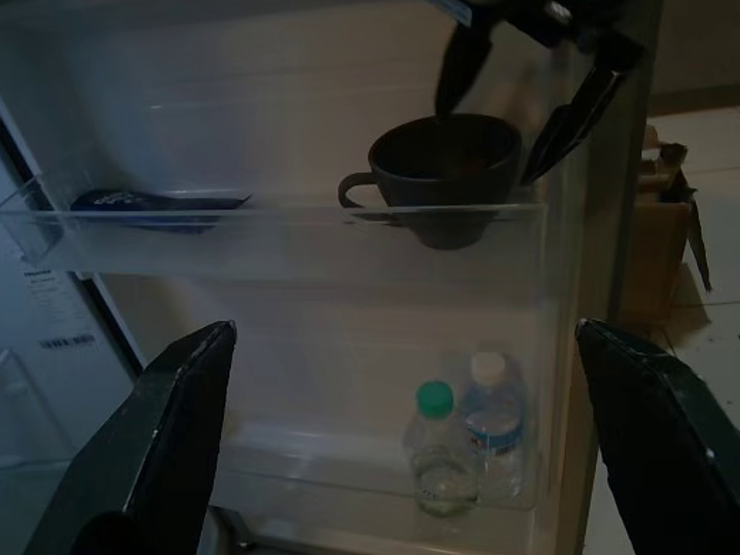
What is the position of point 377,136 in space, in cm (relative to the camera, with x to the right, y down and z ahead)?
(0.5, -9.4, 38.9)

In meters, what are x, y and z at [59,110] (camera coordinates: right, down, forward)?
(-0.223, -0.120, 0.416)

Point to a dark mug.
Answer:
(439, 177)

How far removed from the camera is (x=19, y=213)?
0.40 m

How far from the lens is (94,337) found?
51.3cm

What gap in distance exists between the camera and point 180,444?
78mm

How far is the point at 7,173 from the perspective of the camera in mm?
434

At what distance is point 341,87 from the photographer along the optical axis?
370 mm

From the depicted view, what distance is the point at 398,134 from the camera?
1.201 ft

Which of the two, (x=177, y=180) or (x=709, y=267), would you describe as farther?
(x=709, y=267)

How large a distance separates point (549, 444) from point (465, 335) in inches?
4.69

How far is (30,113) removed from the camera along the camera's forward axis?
1.337ft

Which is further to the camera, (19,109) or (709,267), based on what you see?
(709,267)

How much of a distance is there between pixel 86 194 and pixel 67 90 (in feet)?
0.25

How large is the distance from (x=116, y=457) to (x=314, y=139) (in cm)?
34.8

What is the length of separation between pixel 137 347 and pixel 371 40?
333 millimetres

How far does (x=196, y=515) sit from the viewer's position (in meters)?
0.08

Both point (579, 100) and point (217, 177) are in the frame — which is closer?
point (579, 100)
